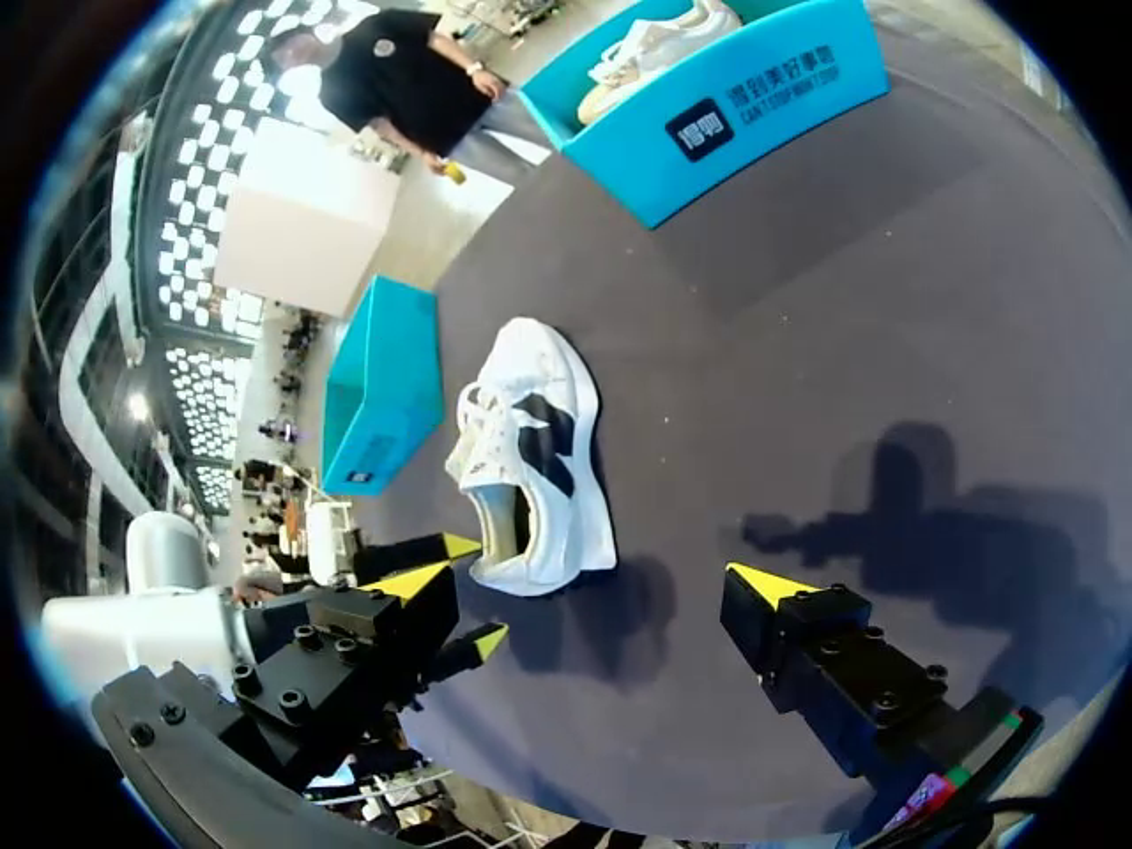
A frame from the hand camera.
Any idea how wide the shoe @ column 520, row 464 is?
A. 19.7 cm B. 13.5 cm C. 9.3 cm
B.

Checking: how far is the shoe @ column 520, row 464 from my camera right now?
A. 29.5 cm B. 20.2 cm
A.

